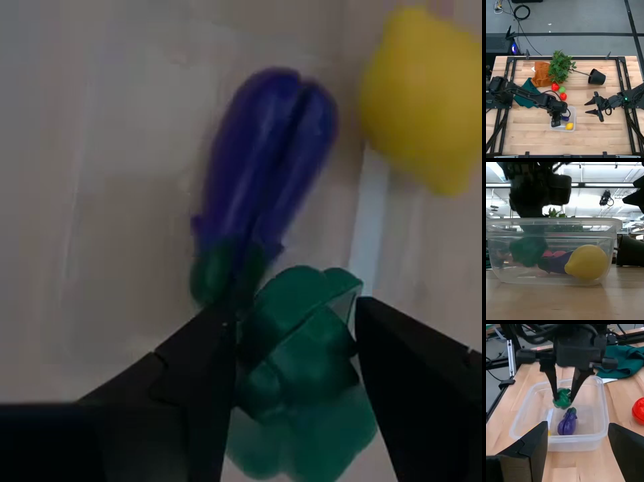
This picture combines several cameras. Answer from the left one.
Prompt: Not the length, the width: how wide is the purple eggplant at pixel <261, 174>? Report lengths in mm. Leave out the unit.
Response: 28

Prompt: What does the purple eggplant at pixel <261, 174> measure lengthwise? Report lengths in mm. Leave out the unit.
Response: 70

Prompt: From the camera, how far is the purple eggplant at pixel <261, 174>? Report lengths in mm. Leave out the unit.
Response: 120

